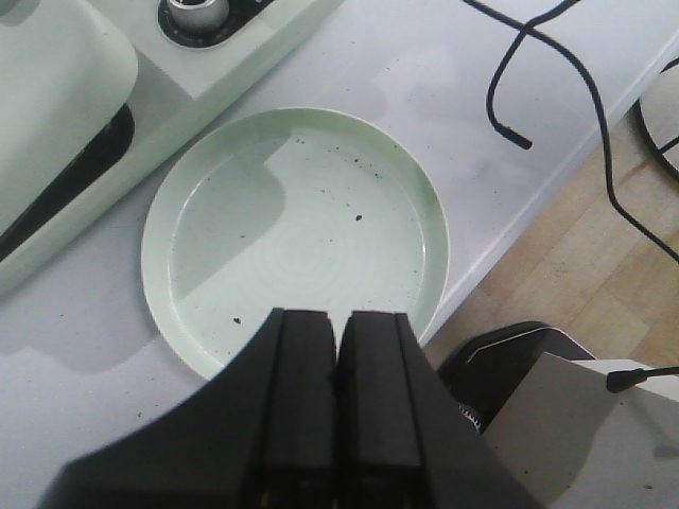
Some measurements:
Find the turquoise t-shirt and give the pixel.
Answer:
Not visible.
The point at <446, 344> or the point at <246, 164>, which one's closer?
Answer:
point at <246, 164>
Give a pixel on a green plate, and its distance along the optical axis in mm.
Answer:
<296, 228>, 332mm
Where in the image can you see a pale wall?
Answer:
Can't see any pale wall.
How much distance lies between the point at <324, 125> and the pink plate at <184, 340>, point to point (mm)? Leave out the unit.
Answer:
No pink plate in view.
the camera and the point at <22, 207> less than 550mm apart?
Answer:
Yes.
